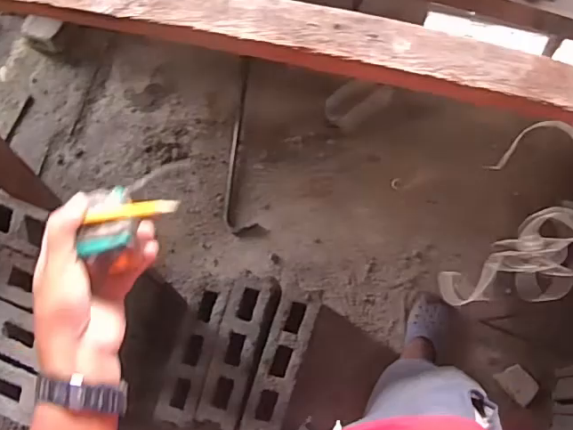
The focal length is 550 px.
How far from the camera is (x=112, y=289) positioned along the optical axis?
0.437m

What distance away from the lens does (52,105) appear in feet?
5.662

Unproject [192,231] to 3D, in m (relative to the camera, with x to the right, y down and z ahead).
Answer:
(-0.277, 0.051, 1.602)

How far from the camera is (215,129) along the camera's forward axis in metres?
1.691

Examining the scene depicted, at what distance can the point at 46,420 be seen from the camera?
364 mm

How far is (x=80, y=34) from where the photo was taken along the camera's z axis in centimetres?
172.5

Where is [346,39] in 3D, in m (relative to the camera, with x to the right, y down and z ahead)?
(0.070, -0.207, 0.623)

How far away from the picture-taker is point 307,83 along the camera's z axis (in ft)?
5.525

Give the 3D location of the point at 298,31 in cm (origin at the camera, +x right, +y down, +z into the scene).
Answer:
(1.3, -21.9, 63.0)

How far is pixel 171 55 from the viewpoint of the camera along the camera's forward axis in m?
1.716

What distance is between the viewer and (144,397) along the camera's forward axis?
4.569ft

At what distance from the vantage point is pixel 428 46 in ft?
2.025
